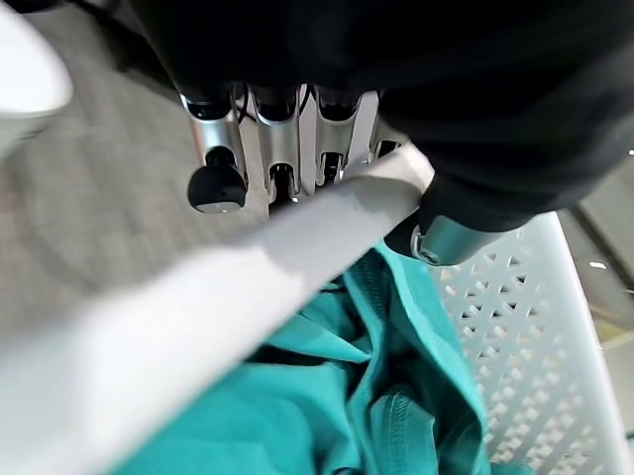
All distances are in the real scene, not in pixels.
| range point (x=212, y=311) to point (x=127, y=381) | 20 mm |
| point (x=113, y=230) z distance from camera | 1015 mm |
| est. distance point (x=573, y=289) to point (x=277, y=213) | 172 mm |
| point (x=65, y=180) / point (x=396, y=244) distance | 1228 mm |
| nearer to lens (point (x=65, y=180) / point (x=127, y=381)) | Point (x=127, y=381) |
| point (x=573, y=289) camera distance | 169 mm |
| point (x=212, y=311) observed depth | 70 mm |
